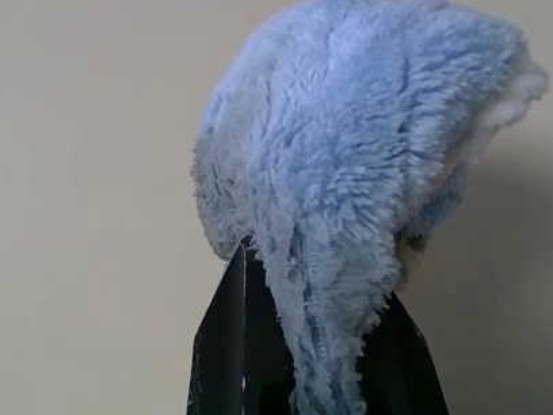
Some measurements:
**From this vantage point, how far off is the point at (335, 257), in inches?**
3.3

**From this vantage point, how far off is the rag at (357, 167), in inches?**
3.4

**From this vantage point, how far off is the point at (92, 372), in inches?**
10.3

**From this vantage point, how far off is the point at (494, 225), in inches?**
8.7

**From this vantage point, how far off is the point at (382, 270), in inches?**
3.3

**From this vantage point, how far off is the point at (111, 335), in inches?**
10.5

